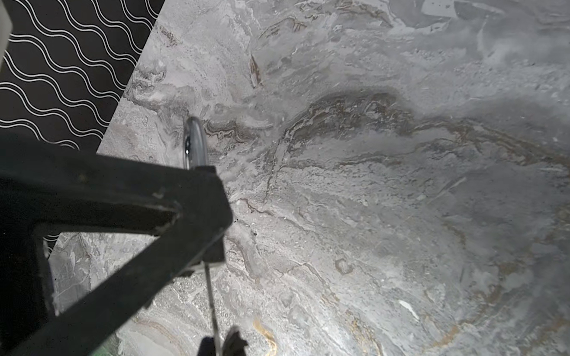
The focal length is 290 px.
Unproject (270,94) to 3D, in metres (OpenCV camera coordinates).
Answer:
(-0.021, -0.092, 0.349)

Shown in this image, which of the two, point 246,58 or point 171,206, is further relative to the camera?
point 246,58

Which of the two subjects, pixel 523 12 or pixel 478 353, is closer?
pixel 478 353

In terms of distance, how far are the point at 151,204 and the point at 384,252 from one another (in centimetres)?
21.6

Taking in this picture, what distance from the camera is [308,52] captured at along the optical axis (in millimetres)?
345

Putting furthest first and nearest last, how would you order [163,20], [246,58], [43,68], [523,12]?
[163,20]
[43,68]
[246,58]
[523,12]

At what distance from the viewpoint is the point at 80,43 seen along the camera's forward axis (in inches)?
18.56

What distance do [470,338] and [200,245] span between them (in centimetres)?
21.4

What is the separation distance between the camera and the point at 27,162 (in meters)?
0.05

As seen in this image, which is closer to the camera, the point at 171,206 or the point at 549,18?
the point at 171,206

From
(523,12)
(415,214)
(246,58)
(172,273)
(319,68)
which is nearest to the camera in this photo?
(172,273)

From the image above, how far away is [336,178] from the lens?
0.933 feet

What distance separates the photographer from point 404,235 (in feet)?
0.82

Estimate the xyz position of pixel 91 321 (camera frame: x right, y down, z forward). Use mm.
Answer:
(-40, 28, 52)

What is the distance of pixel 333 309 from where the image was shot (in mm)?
250

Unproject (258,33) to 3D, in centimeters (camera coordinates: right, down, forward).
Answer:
(-3.9, -17.8, 38.9)

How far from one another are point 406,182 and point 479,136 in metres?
0.06

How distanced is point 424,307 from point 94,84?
0.60 meters

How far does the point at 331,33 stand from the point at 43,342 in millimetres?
356

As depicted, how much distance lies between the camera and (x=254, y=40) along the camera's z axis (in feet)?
1.28

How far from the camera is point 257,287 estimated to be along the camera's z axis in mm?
279

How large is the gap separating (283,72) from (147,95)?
0.25 m

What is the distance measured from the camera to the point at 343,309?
0.25 metres
